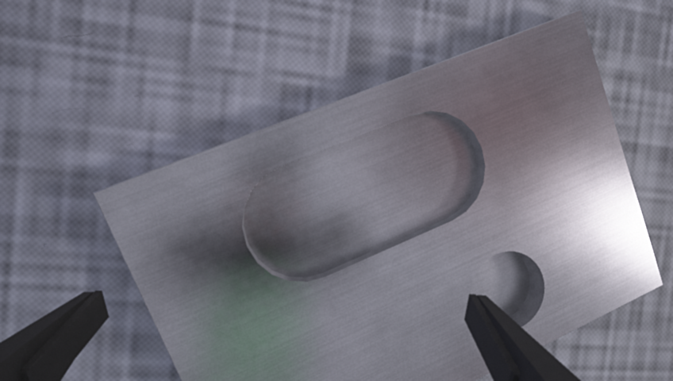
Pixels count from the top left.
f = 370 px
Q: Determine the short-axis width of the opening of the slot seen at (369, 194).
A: about 4.8 centimetres
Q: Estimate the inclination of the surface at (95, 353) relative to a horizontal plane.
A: about 0°
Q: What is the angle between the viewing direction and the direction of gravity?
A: about 10°
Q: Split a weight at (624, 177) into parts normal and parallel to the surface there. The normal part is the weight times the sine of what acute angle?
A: about 90°
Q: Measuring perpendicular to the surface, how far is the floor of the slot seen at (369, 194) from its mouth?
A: about 0.6 centimetres
